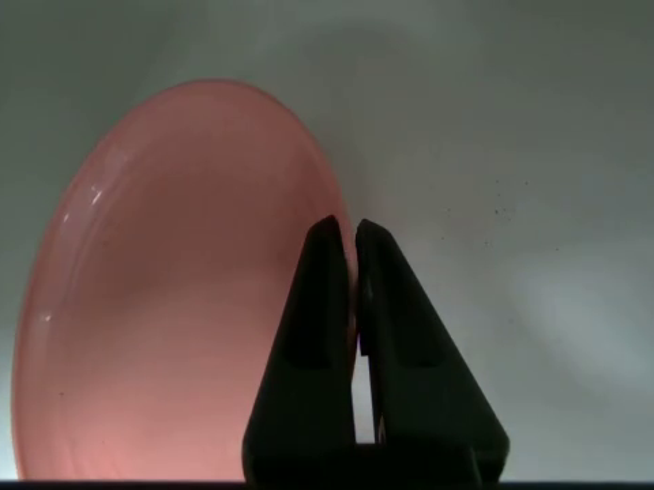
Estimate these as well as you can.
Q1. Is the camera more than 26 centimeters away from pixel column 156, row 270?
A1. No

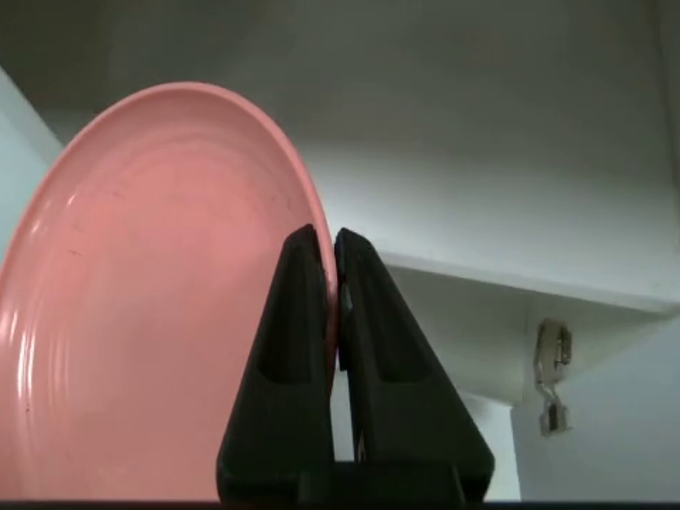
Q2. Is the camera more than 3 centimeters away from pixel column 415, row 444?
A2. Yes

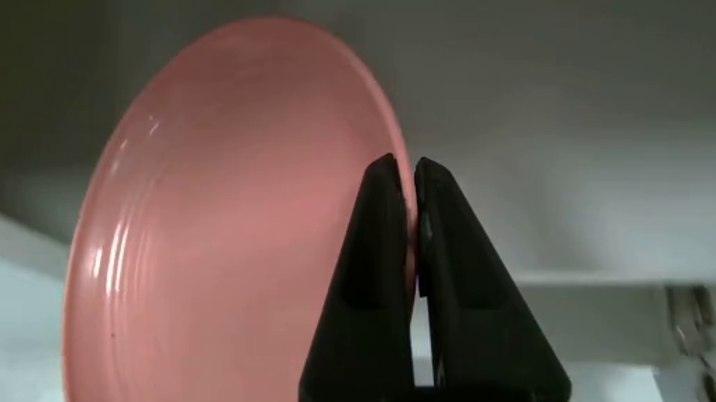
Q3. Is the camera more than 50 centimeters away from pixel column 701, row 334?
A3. No

